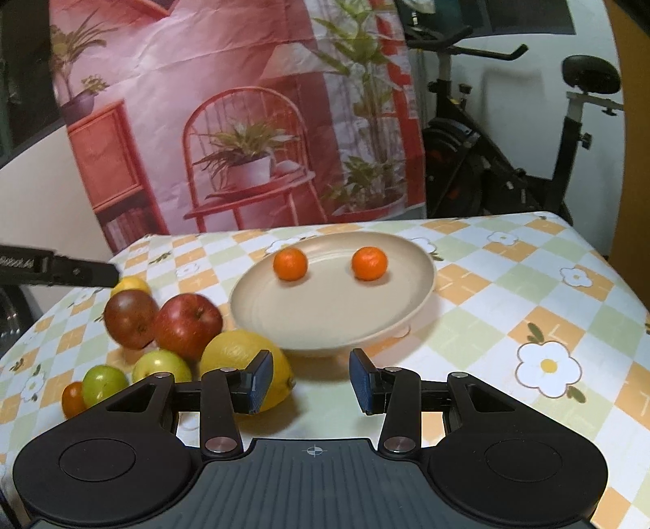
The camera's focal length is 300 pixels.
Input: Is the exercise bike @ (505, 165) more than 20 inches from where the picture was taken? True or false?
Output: True.
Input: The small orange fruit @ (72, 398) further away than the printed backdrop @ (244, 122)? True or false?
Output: False.
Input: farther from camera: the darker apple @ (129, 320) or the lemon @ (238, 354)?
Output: I'd go with the darker apple.
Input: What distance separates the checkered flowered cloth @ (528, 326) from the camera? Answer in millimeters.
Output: Its depth is about 202 millimeters.
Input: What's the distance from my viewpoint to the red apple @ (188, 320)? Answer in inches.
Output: Roughly 9.1 inches from the viewpoint.
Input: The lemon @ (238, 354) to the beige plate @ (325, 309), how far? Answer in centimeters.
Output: Around 12.3 centimeters.
